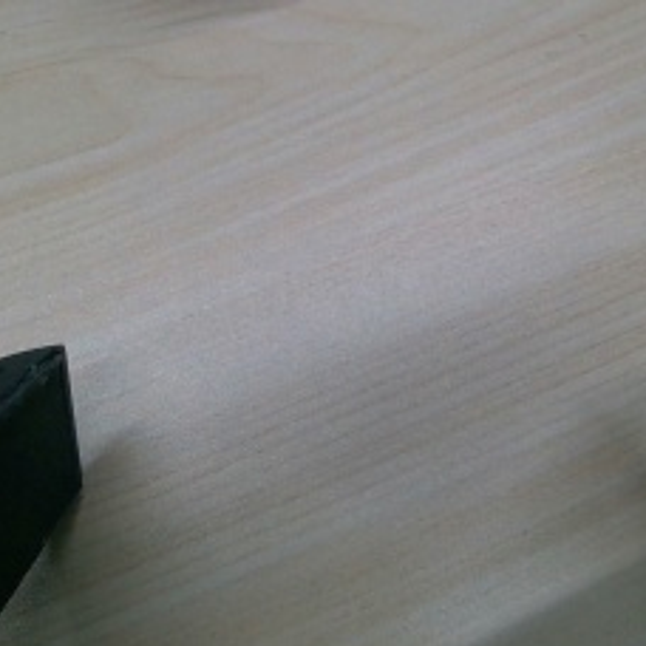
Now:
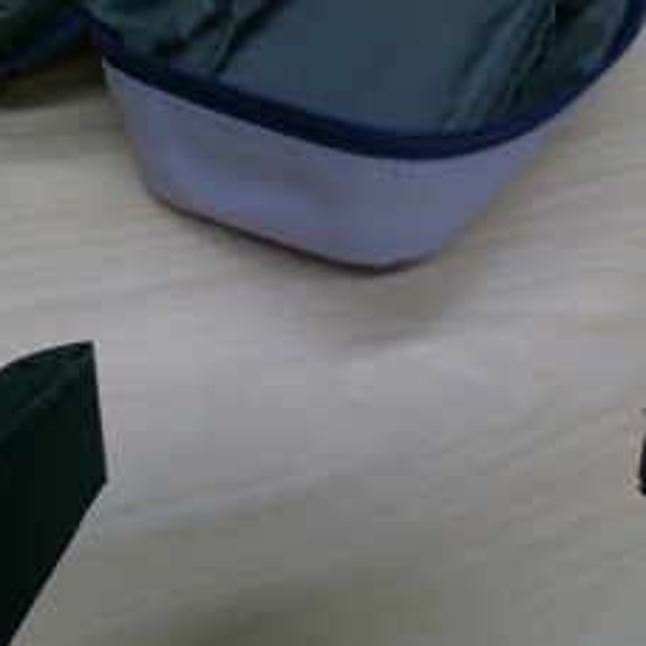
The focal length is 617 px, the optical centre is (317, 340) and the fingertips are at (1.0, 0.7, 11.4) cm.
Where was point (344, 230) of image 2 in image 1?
out of view
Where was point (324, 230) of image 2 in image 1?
out of view
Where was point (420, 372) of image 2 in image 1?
[246, 39]
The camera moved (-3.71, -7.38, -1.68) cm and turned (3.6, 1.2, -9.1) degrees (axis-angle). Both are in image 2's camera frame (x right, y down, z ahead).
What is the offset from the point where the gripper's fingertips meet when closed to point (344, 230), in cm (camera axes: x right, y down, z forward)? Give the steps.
In image 1: out of view, so can't triangulate
Depth ~ 15.5 cm
Right of the camera = (x - centre x) * depth / focal length = (344 - 317) * 15.5 / 617 = 0.7 cm
Down from the camera = (y - centre y) * depth / focal length = (230 - 340) * 15.5 / 617 = -2.8 cm
From the fingertips = (right, down, depth) - fingertips = (0.7, -2.8, 15.5) - (1.0, 0.7, 11.4) = (-0.3, -3.5, 4.1) cm
Between the fingers? no
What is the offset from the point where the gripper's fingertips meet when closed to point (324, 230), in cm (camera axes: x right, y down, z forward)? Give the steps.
In image 1: out of view, so can't triangulate
Depth ~ 15.7 cm
Right of the camera = (x - centre x) * depth / focal length = (324 - 317) * 15.7 / 617 = 0.2 cm
Down from the camera = (y - centre y) * depth / focal length = (230 - 340) * 15.7 / 617 = -2.8 cm
From the fingertips = (right, down, depth) - fingertips = (0.2, -2.8, 15.7) - (1.0, 0.7, 11.4) = (-0.8, -3.5, 4.3) cm
Between the fingers? no
